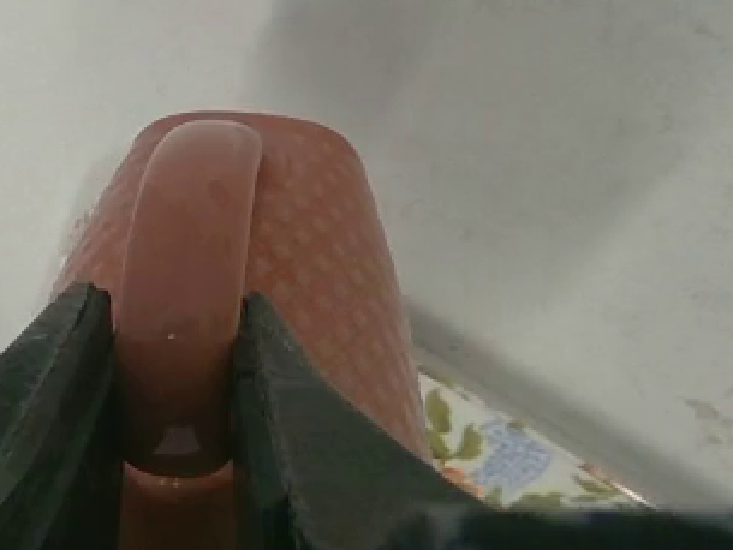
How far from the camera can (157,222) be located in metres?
0.132

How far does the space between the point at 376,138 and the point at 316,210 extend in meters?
0.106

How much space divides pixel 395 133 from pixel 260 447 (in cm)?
19.6

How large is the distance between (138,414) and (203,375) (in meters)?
0.013

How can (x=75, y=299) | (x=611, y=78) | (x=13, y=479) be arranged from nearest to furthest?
(x=13, y=479)
(x=75, y=299)
(x=611, y=78)

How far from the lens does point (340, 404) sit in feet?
0.330

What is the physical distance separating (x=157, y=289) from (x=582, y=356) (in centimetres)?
19.8

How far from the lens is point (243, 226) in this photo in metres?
0.135

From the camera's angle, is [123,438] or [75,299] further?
[75,299]

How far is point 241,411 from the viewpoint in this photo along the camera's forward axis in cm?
9.7

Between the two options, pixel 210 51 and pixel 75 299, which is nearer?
pixel 75 299

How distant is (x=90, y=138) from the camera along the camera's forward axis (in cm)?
30.9

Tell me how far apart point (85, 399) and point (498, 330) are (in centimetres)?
21.4

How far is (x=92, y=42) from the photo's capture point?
289 mm

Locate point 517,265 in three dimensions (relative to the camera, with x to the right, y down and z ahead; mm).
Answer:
(40, -3, 291)

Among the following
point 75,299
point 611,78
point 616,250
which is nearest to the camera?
point 75,299

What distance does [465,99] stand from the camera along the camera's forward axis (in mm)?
268

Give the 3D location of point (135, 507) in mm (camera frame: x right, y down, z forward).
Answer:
(-23, 23, 105)

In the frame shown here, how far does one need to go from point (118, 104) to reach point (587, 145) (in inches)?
5.22

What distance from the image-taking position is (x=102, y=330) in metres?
0.121

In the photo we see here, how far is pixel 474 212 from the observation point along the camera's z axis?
0.936ft

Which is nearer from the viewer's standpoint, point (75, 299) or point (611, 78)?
point (75, 299)

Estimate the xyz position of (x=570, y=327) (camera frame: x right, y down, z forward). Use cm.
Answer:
(5.4, 1.4, 29.7)
